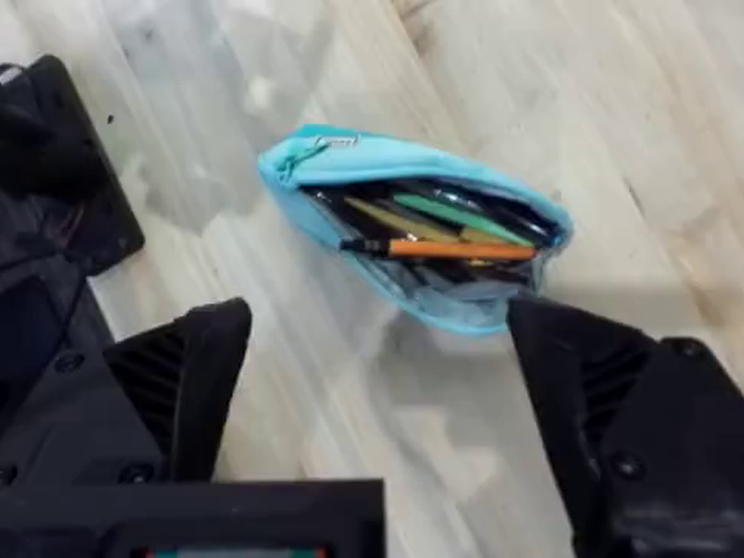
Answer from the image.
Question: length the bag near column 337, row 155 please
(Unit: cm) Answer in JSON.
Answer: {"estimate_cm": 21}

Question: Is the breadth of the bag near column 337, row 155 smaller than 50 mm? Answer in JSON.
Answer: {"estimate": false}

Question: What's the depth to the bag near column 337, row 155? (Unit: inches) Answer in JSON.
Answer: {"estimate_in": 15}

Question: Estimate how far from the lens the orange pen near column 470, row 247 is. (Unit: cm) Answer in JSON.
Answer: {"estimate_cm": 39}

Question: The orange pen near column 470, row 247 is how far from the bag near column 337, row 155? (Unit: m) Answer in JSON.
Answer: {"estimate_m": 0.11}

